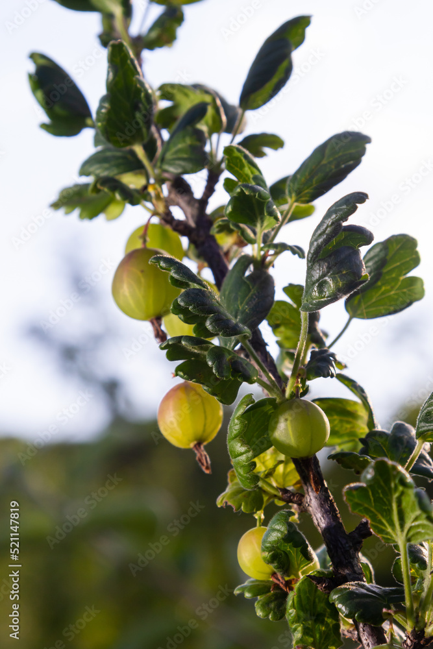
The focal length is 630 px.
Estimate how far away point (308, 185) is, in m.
0.149
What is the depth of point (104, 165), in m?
0.172
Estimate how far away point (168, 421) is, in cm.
16.3
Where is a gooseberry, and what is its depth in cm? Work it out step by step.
Position in the image: (190, 419)
Edges: (178, 383), (208, 472)
Apparent span = √((208 − 178)² + (472 − 383)²) = 94 px
Physical span ≈ 2.4 cm
Depth = focal length × physical span ÷ apparent span = 630 × 2.4 ÷ 94 = 16.1 cm
